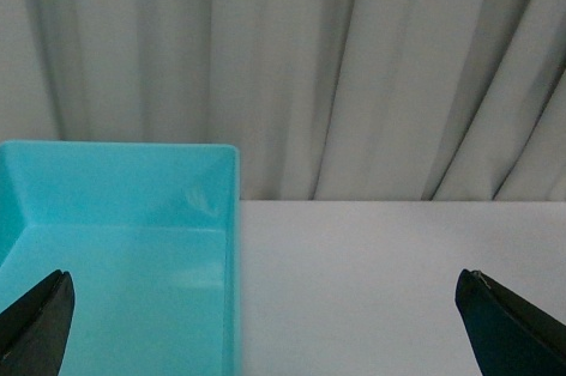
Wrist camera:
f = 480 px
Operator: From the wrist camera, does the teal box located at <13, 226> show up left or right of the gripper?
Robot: left
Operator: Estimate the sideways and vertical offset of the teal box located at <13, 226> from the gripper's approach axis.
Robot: left by 21.7 cm / down by 22.5 cm
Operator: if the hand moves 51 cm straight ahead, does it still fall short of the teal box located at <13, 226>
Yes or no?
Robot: no
